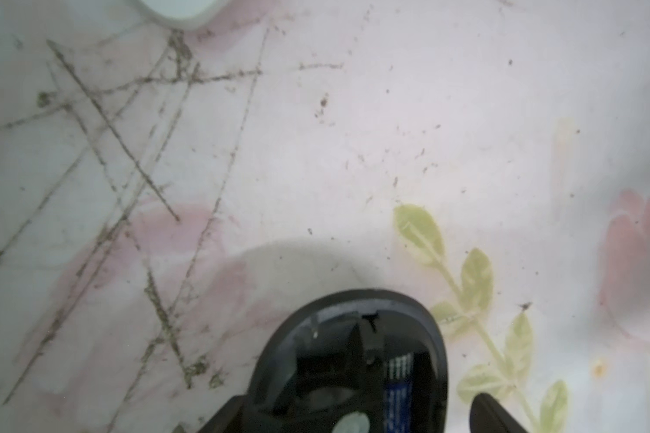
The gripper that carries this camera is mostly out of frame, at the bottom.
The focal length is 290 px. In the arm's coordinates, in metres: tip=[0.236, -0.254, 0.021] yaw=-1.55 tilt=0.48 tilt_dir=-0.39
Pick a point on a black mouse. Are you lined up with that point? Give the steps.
Black mouse: pixel (346, 375)
Where the gripper would land: (360, 411)
Error right in the picture ≈ -0.008 m
Error up in the picture ≈ 0.021 m
Picture right, in the arm's axes = (cos(yaw), sin(yaw)) = (cos(-1.55), sin(-1.55)) = (0.021, -1.000)
Picture up, in the arm's axes = (-sin(yaw), cos(yaw)) = (1.000, 0.021)
Move = error right × picture right + error up × picture up = -0.008 × (0.021, -1.000) + 0.021 × (1.000, 0.021) = (0.021, 0.008) m
New position = tip + move = (0.236, -0.254) + (0.021, 0.008) = (0.257, -0.246) m
Distance to move = √(0.021² + 0.008²) = 0.022 m
Lined up (within 0.02 m)? 0.022 ≥ 0.02, so no
